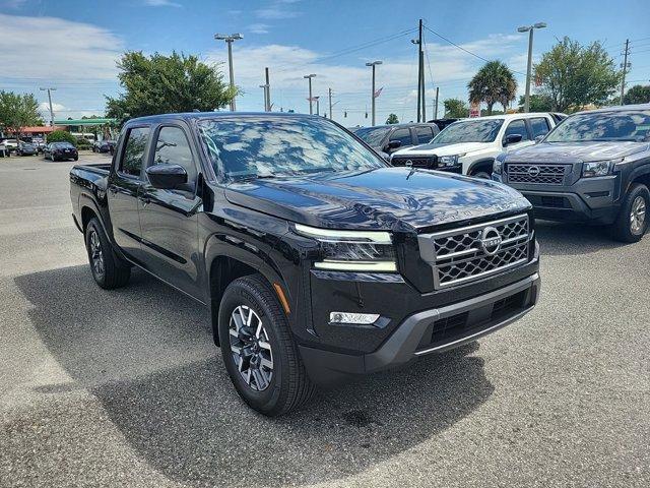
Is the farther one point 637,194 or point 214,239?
point 637,194

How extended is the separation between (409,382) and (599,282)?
314cm

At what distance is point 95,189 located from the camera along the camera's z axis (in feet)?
18.2

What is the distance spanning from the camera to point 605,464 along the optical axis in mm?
2588

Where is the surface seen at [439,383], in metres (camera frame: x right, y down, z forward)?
(0.75, 0.92, 3.46)

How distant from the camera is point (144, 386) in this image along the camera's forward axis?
140 inches

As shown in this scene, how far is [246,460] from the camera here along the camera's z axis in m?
2.71

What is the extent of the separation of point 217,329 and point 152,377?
2.10 ft

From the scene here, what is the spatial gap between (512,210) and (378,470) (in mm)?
1664

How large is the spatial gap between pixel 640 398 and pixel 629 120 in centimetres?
610

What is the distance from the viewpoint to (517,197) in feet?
11.1

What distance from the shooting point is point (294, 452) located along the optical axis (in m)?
2.77

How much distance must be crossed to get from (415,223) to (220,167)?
1.57m

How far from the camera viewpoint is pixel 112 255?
5.49 metres

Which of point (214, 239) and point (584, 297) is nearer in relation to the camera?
point (214, 239)

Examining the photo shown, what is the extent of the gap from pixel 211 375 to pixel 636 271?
4809mm

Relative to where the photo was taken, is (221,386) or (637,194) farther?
(637,194)

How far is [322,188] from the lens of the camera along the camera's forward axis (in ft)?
10.6

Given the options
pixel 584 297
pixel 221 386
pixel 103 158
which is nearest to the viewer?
pixel 221 386

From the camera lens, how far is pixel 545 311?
4750mm

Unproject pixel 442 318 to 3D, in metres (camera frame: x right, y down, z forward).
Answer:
(0.60, 0.38, 2.68)

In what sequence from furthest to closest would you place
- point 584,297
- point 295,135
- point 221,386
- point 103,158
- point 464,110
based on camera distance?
1. point 464,110
2. point 103,158
3. point 584,297
4. point 295,135
5. point 221,386

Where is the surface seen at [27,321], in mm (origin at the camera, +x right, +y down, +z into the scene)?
(-2782, 728, 4914)
